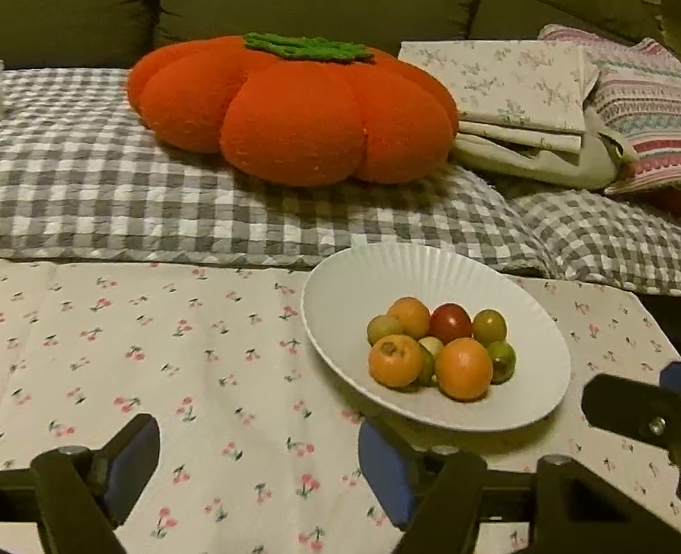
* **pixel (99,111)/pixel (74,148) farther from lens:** Pixel (99,111).
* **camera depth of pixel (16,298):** 365 mm.
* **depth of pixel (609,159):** 648 mm.
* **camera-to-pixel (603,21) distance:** 964 mm.
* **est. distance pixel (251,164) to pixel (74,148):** 184 mm.
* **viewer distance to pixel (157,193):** 442 mm.
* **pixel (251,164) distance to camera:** 438 mm.
